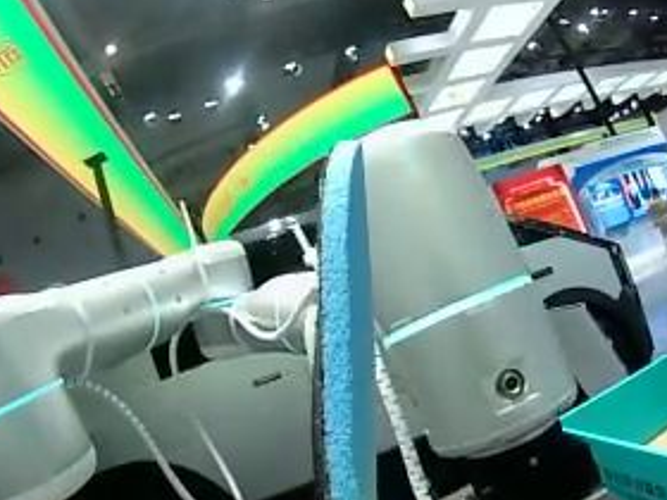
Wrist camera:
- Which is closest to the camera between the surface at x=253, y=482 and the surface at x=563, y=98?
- The surface at x=253, y=482
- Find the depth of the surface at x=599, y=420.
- Approximately 74 centimeters
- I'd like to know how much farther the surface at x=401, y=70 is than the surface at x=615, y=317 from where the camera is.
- Approximately 451 centimeters
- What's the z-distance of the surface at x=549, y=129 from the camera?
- Approximately 780 centimeters
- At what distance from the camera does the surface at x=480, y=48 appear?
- Approximately 721 centimeters
